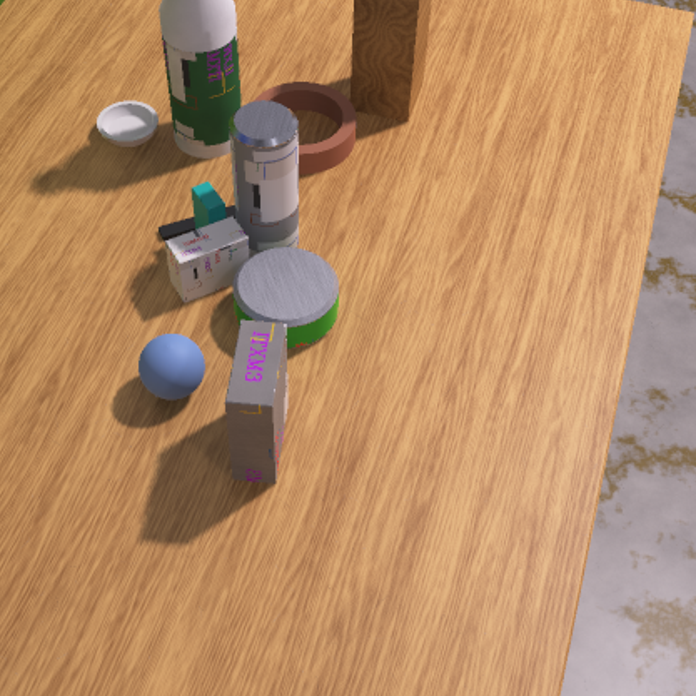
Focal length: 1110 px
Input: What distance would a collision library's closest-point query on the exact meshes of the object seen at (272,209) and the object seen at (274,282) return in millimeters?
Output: 10
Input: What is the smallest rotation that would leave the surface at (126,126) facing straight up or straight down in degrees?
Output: 1
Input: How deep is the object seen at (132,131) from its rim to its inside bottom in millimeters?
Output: 10
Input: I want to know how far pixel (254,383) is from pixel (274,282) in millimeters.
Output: 160
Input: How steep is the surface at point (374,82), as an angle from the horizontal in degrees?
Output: 90
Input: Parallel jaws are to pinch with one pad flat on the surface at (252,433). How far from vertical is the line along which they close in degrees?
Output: 90
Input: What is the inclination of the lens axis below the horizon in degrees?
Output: 51
